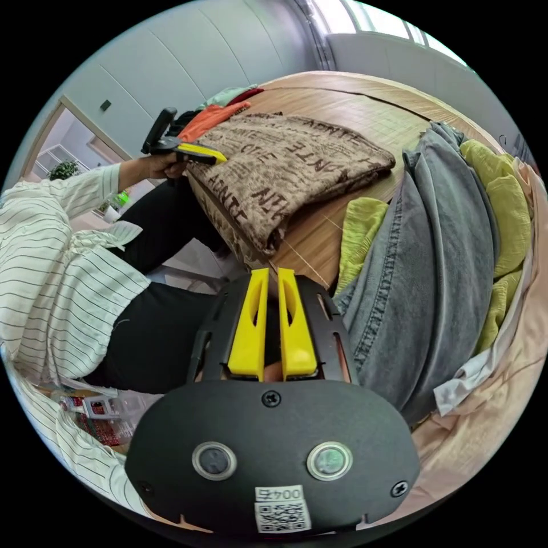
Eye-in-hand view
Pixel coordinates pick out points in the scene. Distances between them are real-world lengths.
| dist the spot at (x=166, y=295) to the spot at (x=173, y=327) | 0.070 meters |
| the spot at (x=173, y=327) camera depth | 0.210 meters |
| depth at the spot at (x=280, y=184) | 0.198 meters |
